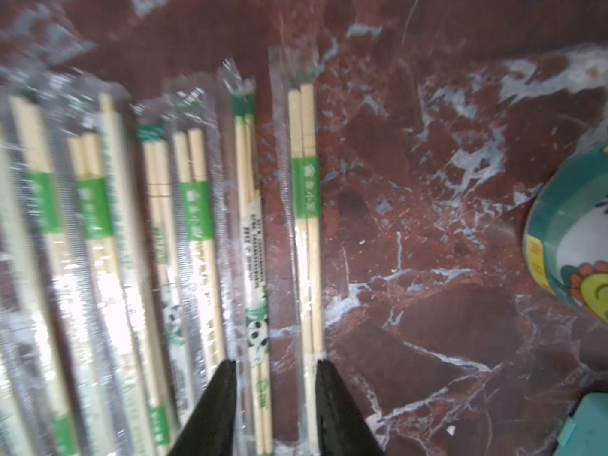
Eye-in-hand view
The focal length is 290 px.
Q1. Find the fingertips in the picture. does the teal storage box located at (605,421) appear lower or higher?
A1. The teal storage box located at (605,421) is lower in the picture.

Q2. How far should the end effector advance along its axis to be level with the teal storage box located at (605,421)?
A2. 3.3 cm more.

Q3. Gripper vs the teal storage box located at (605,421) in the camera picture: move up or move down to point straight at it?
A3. Down, as the camera sees it.

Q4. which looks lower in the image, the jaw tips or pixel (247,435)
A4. Pixel (247,435) is lower in the image.

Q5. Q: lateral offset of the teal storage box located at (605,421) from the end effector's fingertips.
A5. Maybe 18.3 cm right.

